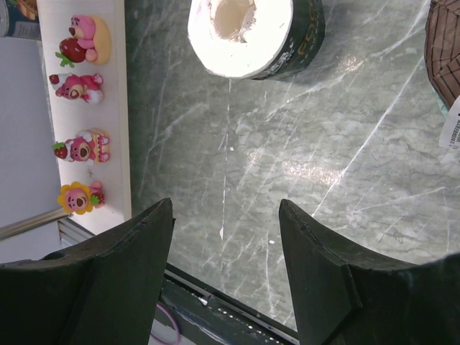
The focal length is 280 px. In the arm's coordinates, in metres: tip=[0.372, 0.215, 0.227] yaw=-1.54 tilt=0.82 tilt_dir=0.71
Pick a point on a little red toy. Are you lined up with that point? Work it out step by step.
Little red toy: pixel (70, 86)
Spot straight below the gripper: (336, 146)
Gap right in the image ≈ -0.325 m
Gap up in the image ≈ 0.067 m
Image right, in the arm's axes = (cos(yaw), sin(yaw)) = (cos(-1.54), sin(-1.54)) = (0.031, -1.000)
Image up, in the arm's axes = (-sin(yaw), cos(yaw)) = (1.000, 0.031)
Move = gap right · image right + gap up · image up = -0.325 · (0.031, -1.000) + 0.067 · (1.000, 0.031) = (0.057, 0.327) m
New position = tip + move = (0.372, 0.215) + (0.057, 0.327) = (0.429, 0.542) m
Distance to move = √(0.057² + 0.327²) = 0.332 m
Lined up (within 0.02 m)? 0.332 ≥ 0.02, so no
